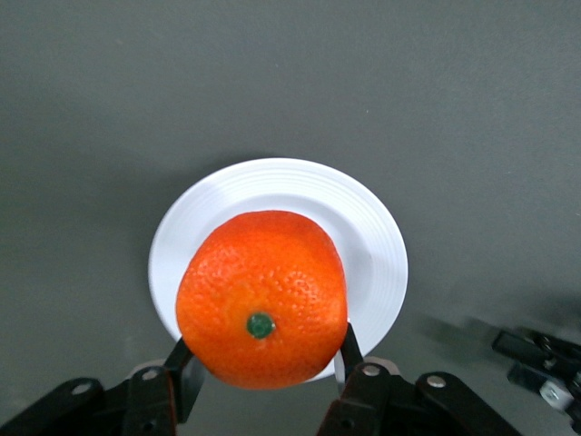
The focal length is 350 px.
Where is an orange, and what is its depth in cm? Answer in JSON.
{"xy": [260, 306], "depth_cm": 11.6}
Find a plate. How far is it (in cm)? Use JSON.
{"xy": [311, 190], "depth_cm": 27.8}
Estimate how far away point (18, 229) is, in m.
0.314
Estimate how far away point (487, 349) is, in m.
0.370
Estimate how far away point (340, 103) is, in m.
0.283
